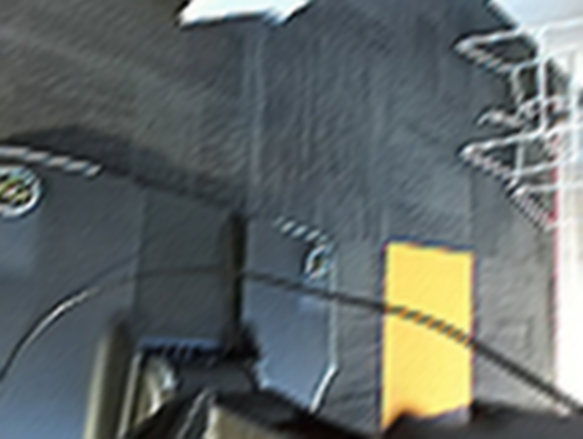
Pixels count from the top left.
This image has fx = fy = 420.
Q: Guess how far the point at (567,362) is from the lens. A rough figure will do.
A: 2.7 m
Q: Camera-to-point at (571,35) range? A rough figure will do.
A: 2.1 m
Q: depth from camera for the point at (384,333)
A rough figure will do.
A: 1.5 m
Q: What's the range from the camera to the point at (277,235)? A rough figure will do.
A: 0.8 m
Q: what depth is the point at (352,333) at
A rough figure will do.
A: 1.4 m
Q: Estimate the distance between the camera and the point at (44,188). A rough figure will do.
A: 0.5 m
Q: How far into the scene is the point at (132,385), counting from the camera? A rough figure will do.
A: 0.5 m
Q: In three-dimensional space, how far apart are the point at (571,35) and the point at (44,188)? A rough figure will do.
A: 2.5 m
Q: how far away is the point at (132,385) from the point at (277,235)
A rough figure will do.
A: 0.4 m
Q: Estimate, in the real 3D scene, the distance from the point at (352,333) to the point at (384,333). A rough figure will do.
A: 0.2 m
